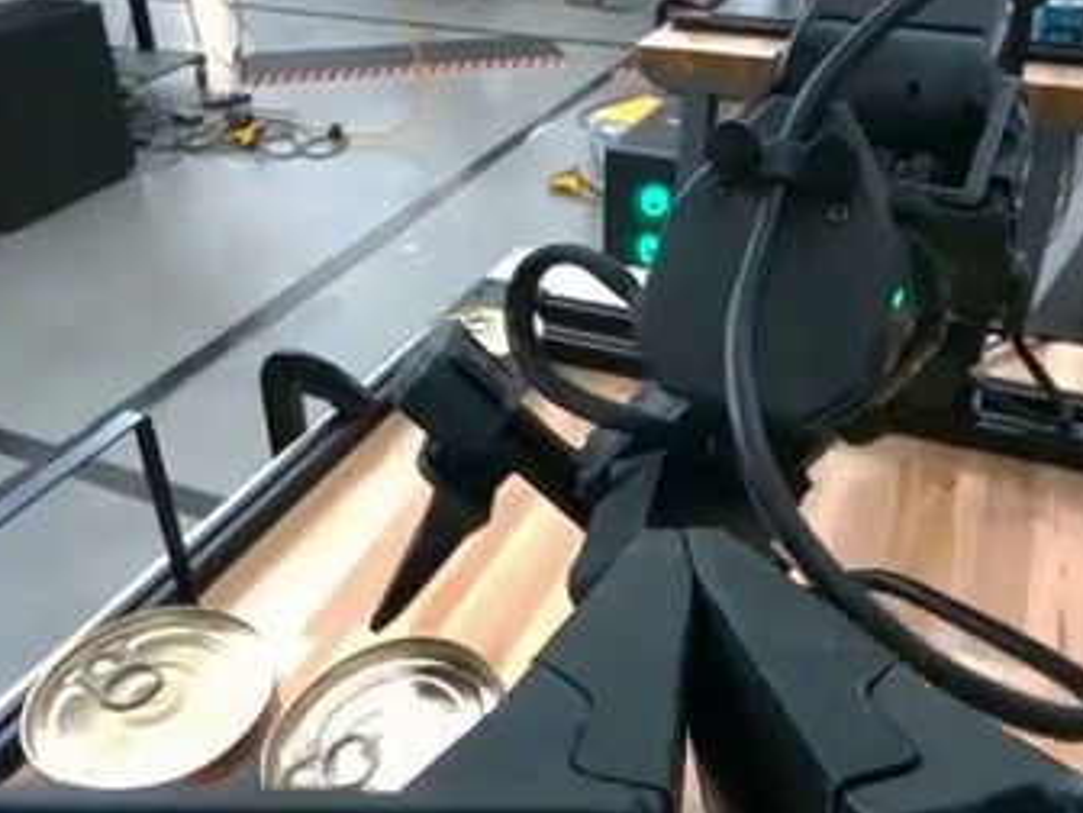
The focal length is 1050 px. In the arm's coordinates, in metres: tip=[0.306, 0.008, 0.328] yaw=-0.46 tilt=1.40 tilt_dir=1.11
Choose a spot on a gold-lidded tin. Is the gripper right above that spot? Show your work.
Gold-lidded tin: at (149, 701)
Going straight down, the gripper lands: below the picture
Error right in the picture: about -0.171 m
Error up in the picture: about 0.182 m
Picture right, in the arm's axes = (cos(yaw), sin(yaw)) = (cos(-0.46), sin(-0.46)) = (0.896, -0.444)
Picture up, in the arm's axes = (-sin(yaw), cos(yaw)) = (0.444, 0.896)
Move = error right * picture right + error up * picture up = -0.171 * (0.896, -0.444) + 0.182 * (0.444, 0.896) = (-0.072, 0.239) m
Goal = tip + move = (0.306, 0.008) + (-0.072, 0.239) = (0.234, 0.247) m
Distance to move = sqrt((-0.072)^2 + 0.239^2) = 0.250 m
Lined up (within 0.02 m)? 0.250 >= 0.02, so no
